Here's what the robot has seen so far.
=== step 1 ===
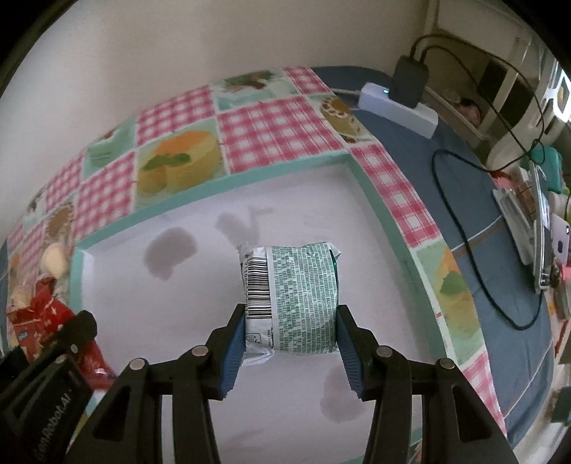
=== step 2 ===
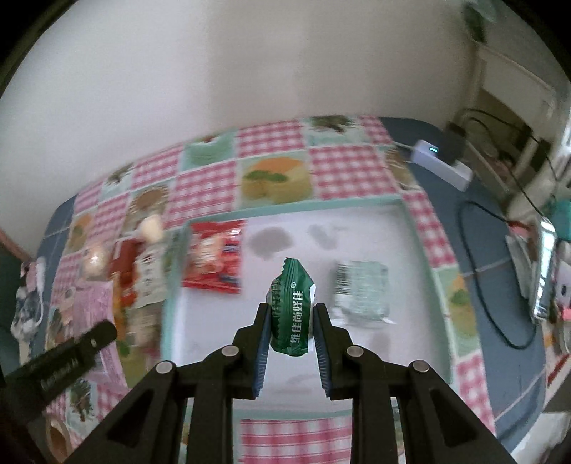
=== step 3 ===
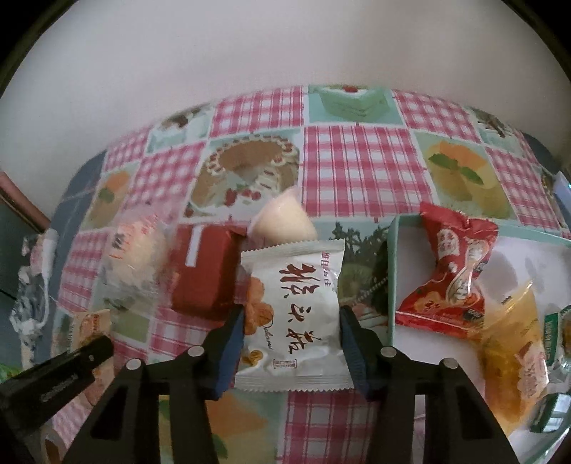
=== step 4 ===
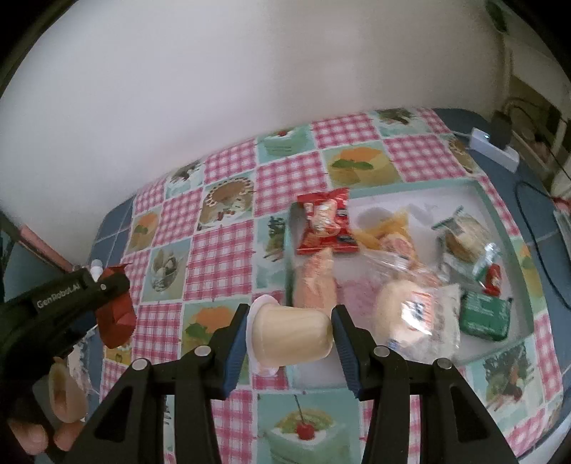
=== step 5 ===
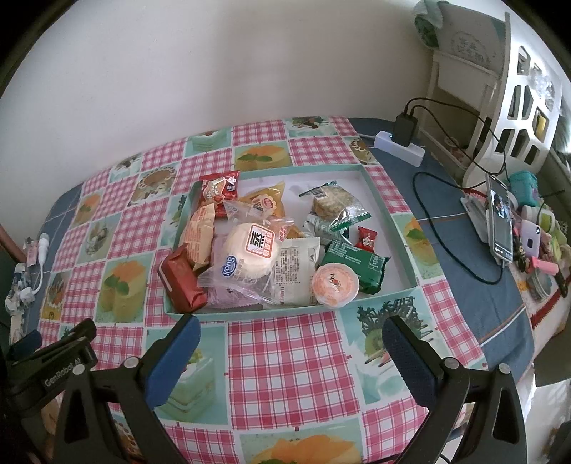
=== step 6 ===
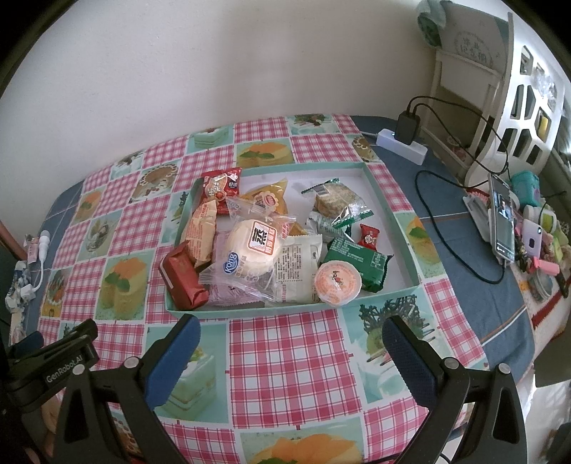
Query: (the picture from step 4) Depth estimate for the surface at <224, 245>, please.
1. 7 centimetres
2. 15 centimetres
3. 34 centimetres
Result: 3.
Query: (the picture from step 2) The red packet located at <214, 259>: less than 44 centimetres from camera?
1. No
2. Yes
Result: 2.
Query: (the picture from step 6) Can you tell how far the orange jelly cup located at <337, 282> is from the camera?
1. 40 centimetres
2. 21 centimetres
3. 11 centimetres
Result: 2.
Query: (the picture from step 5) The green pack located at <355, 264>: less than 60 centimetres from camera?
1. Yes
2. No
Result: 1.
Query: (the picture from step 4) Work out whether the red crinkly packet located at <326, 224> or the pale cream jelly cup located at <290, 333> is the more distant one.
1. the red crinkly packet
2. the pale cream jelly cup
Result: 1.
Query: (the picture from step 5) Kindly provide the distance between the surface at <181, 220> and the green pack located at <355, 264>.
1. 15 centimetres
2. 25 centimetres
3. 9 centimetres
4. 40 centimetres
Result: 2.
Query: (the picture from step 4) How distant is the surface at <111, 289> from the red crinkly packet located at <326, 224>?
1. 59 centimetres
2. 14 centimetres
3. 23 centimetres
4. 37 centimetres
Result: 3.
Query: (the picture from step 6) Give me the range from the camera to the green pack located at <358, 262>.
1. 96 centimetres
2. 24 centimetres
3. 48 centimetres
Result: 2.
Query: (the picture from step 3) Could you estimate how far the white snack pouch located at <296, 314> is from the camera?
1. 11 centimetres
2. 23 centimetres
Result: 1.
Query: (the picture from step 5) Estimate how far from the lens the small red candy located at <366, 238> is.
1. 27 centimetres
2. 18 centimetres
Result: 1.
